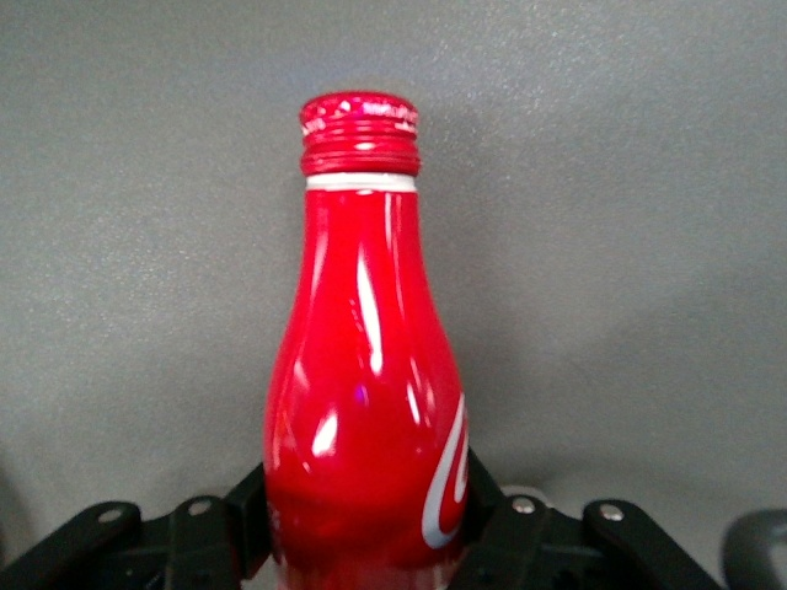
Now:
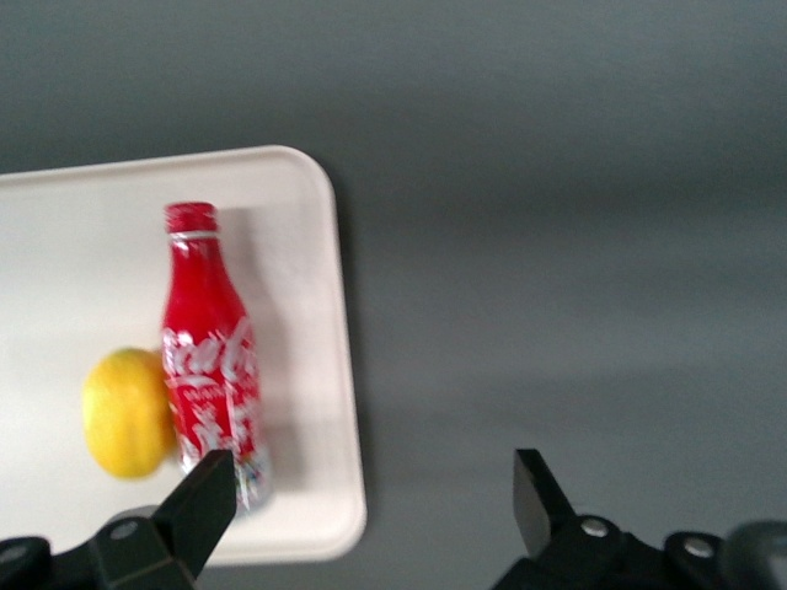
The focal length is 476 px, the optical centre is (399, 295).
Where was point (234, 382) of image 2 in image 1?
out of view
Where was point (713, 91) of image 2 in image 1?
out of view
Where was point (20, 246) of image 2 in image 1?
out of view
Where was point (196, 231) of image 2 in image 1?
moved
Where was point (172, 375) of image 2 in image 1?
out of view
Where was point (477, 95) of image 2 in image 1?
out of view
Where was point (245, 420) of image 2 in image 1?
out of view
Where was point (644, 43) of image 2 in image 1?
out of view
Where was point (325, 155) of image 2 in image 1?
out of view
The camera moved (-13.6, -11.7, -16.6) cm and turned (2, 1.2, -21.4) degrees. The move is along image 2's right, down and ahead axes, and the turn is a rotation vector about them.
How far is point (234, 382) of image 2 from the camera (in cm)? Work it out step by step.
Same point in image 1: out of view, so can't triangulate
Estimated depth ≈ 26.7 cm
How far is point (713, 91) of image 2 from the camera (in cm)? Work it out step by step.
Same point in image 1: out of view, so can't triangulate
Estimated depth ≈ 29.1 cm
